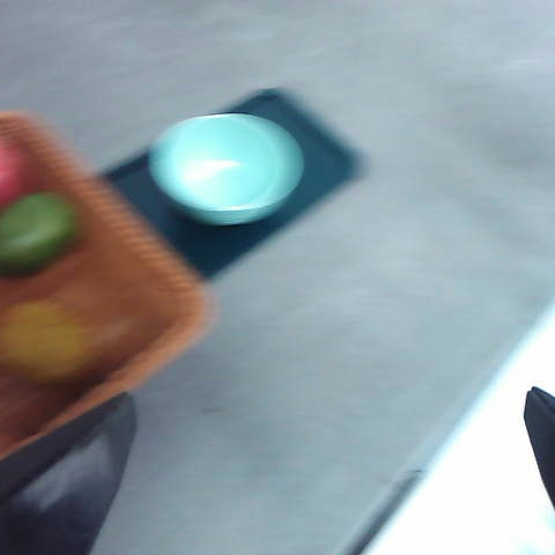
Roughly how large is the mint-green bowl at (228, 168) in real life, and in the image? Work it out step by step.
Real size: about 16.4 cm
Edges: (149, 169), (303, 169)
Size in the image = 303 - 149 = 154 px
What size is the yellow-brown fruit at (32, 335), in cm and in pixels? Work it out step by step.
Real size: about 6.6 cm
Edges: (4, 317), (81, 368)
Size in the image = sqrt((81 - 4)^2 + (368 - 317)^2) = 92 px
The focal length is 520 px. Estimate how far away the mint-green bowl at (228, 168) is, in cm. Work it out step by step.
Depth = focal length * real size / size in the image = 520 * 16.4 / 154 = 55.4 cm
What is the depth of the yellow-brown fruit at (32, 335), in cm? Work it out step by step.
Depth = focal length * real size / size in the image = 520 * 6.6 / 92 = 37.3 cm
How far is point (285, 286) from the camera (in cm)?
51.1
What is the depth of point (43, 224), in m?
0.431
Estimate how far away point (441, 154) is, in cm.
64.6
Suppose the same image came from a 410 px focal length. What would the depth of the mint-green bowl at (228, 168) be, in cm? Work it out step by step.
Depth = focal length * real size / size in the image = 410 * 16.4 / 154 = 43.7 cm
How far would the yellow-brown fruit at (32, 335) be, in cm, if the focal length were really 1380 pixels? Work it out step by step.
Depth = focal length * real size / size in the image = 1380 * 6.6 / 92 = 99.0 cm
